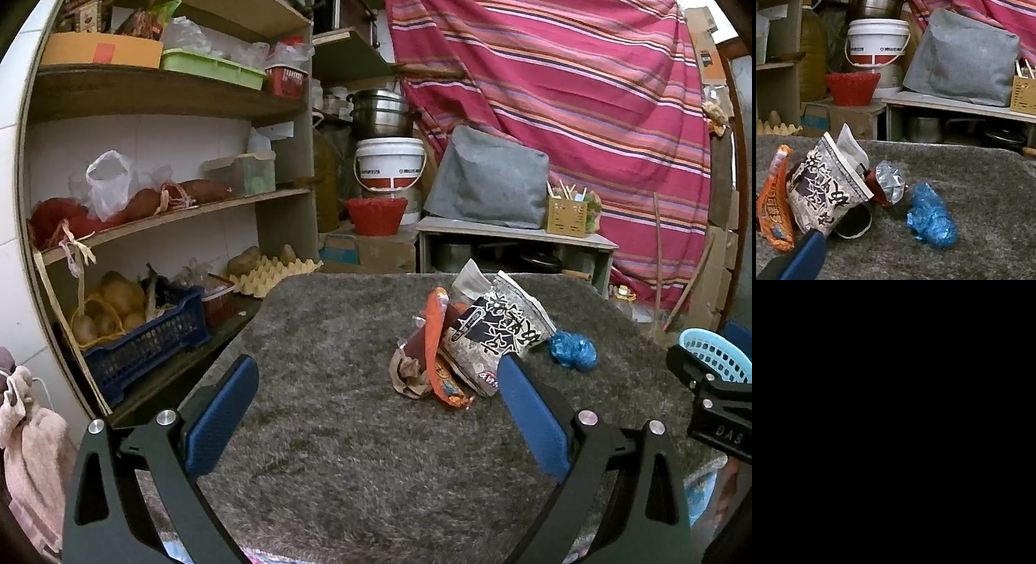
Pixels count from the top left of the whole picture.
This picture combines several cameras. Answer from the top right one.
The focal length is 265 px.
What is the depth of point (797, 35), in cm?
84.2
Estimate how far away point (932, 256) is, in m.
0.30
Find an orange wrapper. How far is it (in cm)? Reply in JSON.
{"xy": [776, 200], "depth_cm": 29.5}
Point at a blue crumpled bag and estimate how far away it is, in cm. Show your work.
Pixel: (932, 218)
Edge pixels: (909, 228), (946, 208)
Span in pixels = sqrt((946 - 909)**2 + (228 - 208)**2) = 42 px
Physical span ~ 5.3 cm
Distance = focal length * physical span / span in pixels = 265 * 5.3 / 42 = 33.4 cm
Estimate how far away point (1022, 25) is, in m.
1.11
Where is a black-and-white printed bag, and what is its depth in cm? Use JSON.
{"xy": [825, 192], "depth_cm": 27.3}
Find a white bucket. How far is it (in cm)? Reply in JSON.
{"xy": [879, 42], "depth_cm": 108.7}
